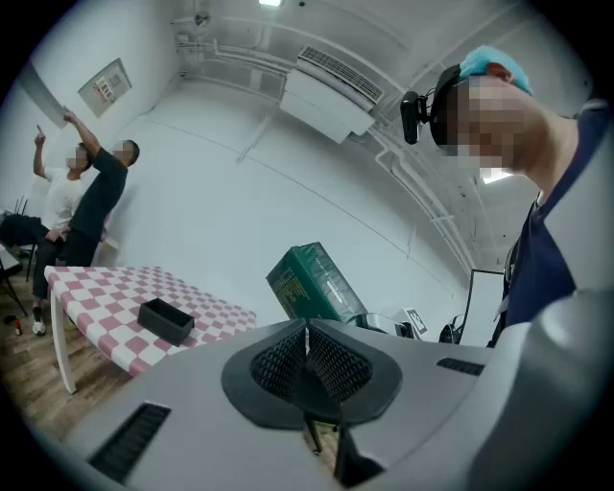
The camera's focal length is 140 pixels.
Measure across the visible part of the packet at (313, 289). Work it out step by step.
Real span ≈ 9.1 cm
Endpoints: (285, 310), (339, 272)
Apparent span = √((339 - 285)² + (310 - 272)²) = 66 px
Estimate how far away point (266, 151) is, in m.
1.387
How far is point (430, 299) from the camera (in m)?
2.076
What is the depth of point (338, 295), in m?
0.169
